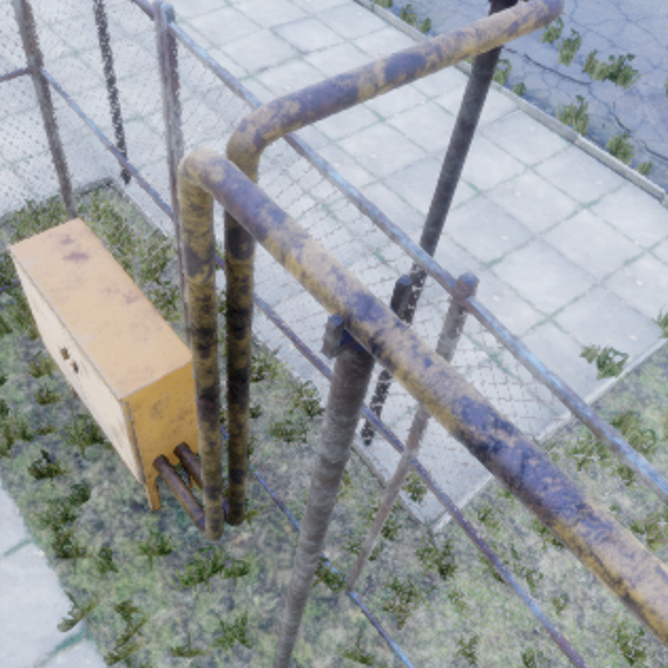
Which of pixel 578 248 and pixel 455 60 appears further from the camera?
pixel 578 248

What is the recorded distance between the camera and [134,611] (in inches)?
216

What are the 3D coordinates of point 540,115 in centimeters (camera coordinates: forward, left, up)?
(1075, -307, 329)

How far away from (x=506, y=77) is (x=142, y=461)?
8944 millimetres

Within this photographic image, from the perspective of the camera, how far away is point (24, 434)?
20.7 feet

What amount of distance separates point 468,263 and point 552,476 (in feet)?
23.8

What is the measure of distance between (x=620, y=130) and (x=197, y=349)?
979cm

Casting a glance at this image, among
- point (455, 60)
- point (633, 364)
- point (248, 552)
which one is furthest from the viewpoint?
point (633, 364)

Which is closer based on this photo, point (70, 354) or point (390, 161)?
point (70, 354)

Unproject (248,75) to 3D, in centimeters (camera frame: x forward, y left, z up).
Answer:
(1080, 140, 405)

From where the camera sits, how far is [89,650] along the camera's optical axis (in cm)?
530

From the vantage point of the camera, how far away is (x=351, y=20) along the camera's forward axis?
1220 cm

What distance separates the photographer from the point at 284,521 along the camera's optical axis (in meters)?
6.23

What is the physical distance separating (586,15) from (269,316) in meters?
11.4

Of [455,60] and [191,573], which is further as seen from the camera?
[191,573]

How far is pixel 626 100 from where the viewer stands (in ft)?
37.2

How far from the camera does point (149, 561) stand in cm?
557

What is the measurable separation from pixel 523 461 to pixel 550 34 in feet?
40.6

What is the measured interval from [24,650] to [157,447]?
204 centimetres

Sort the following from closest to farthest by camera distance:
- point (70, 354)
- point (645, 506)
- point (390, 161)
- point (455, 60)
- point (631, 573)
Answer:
1. point (631, 573)
2. point (455, 60)
3. point (70, 354)
4. point (645, 506)
5. point (390, 161)

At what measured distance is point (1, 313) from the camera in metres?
7.32

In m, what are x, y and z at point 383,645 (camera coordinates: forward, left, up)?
(5.65, -0.40, -2.65)

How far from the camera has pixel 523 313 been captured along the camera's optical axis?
825 centimetres
